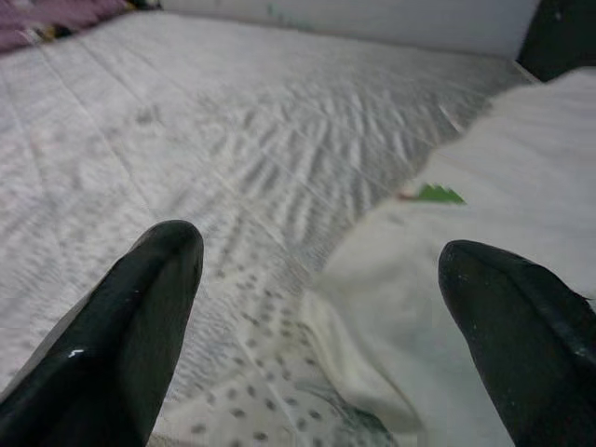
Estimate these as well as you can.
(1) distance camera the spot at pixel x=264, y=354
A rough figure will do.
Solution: approximately 307 mm
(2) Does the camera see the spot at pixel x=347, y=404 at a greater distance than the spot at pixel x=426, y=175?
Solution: no
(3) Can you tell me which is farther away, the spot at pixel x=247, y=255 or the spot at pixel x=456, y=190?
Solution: the spot at pixel x=247, y=255
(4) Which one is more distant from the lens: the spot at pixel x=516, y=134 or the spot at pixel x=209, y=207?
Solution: the spot at pixel x=209, y=207
